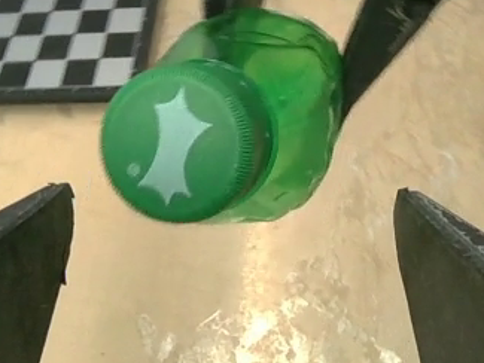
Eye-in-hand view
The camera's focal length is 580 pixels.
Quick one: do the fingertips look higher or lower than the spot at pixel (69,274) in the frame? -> higher
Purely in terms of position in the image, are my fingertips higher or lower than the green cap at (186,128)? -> lower
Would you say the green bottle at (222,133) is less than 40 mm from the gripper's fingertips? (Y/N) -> N
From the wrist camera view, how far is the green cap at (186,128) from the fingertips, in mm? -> 52 mm
